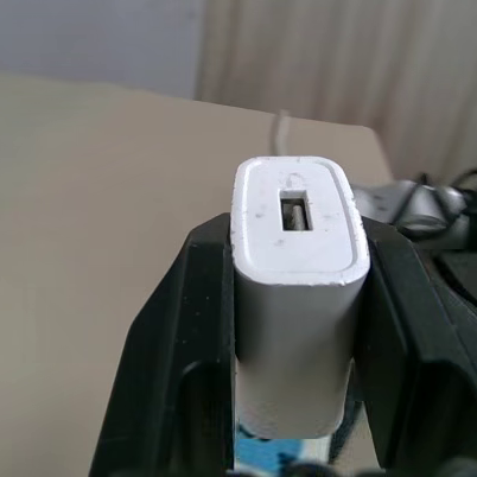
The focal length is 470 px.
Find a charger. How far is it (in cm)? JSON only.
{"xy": [294, 300], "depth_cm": 7.1}
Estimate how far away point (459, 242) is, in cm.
35.9
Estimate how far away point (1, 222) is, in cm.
41.0
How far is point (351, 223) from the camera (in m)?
0.080
